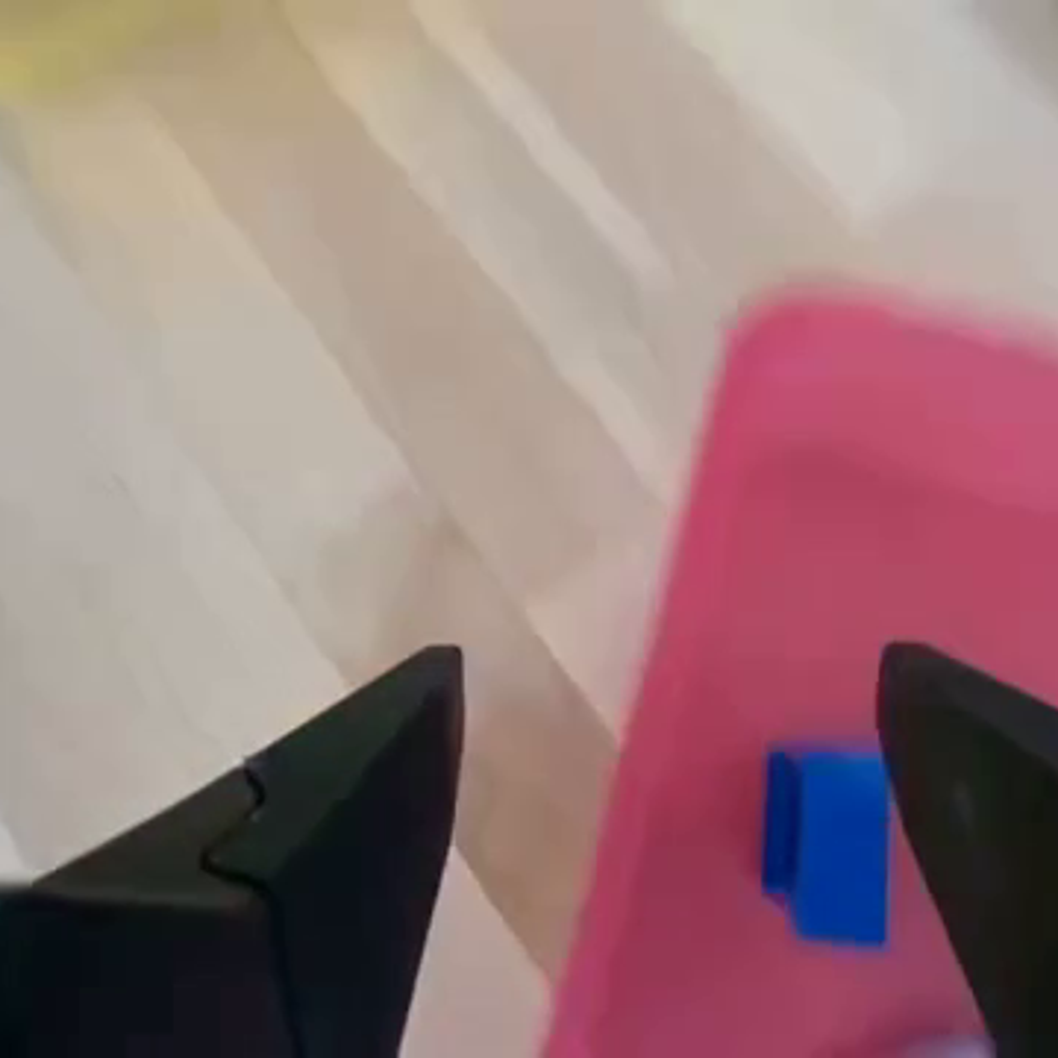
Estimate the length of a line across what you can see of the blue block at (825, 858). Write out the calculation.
Physical size ~ 3.5 cm
Endpoints: (825, 747), (825, 941)
Apparent size = 941 - 747 = 194 px
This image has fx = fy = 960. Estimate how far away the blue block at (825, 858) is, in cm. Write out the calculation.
Distance = focal length * physical size / apparent size = 960 * 3.5 / 194 = 17.3 cm
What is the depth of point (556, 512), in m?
0.256
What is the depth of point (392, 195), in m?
0.279
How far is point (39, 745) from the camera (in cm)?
24.9
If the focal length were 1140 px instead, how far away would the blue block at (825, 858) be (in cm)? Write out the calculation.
Distance = focal length * physical size / apparent size = 1140 * 3.5 / 194 = 20.6 cm
